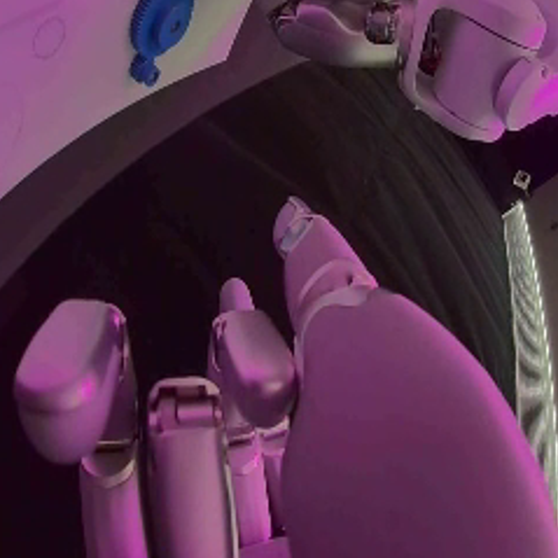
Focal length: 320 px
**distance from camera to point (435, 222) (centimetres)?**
The camera is 145 cm from point (435, 222).

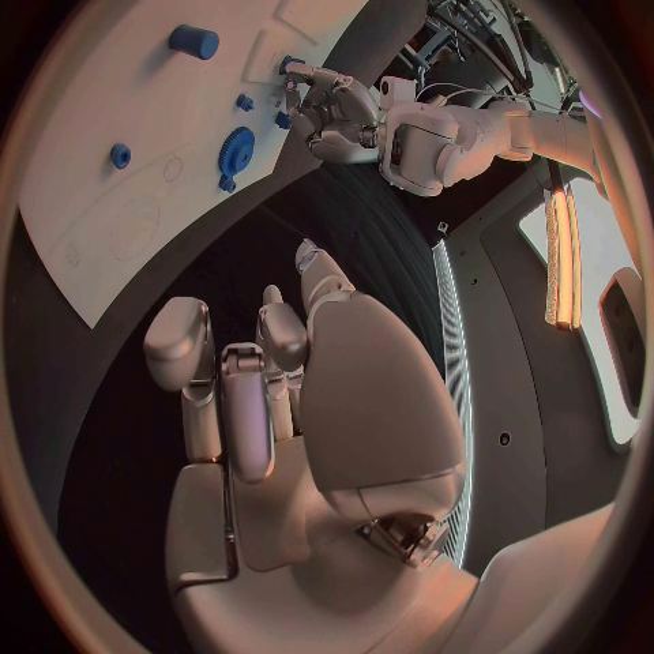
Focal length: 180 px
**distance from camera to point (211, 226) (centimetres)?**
The camera is 28 cm from point (211, 226).

